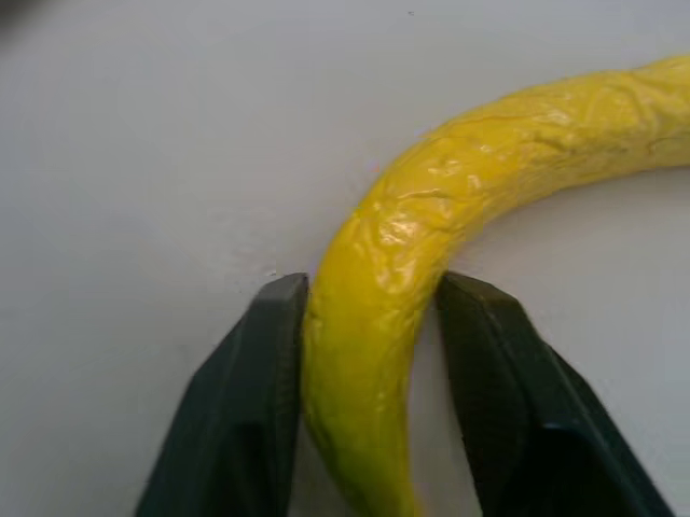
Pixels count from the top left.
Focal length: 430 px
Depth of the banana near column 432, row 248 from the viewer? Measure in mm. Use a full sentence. The distance from the camera to the banana near column 432, row 248 is 75 millimeters.
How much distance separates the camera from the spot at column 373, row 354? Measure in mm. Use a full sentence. Along the camera's viewing axis, the spot at column 373, row 354 is 70 millimeters out.
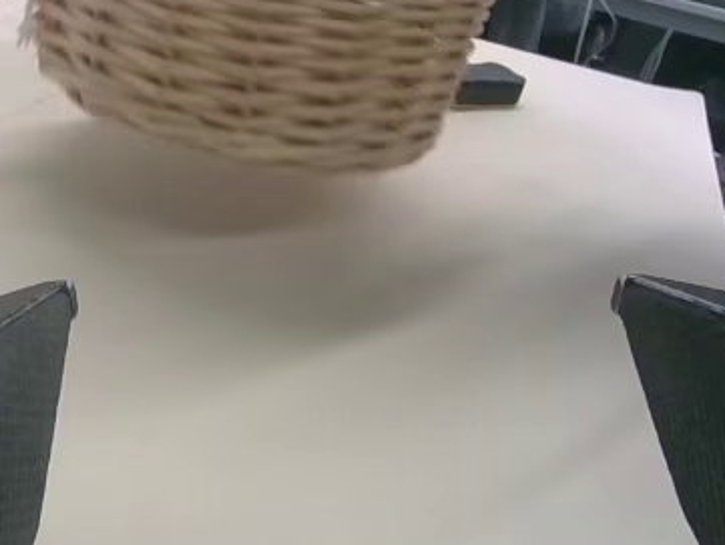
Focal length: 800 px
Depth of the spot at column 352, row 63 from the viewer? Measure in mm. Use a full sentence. The distance from the camera to the spot at column 352, row 63 is 298 millimeters.
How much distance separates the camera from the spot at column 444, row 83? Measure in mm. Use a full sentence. Along the camera's viewing axis, the spot at column 444, row 83 is 331 millimeters out.
